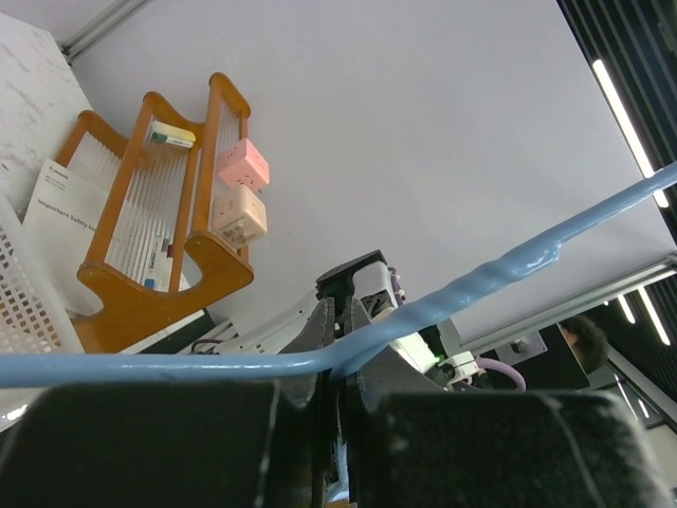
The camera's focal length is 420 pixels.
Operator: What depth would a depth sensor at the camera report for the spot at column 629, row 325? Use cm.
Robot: 440.6 centimetres.
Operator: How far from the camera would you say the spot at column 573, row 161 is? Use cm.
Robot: 80.3 centimetres.
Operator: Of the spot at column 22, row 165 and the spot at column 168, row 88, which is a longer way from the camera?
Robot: The spot at column 168, row 88.
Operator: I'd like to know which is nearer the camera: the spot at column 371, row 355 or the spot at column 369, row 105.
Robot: The spot at column 371, row 355.
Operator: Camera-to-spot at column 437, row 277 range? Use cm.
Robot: 88.5 centimetres.
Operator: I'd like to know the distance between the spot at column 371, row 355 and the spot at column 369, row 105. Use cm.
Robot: 83.9 centimetres.
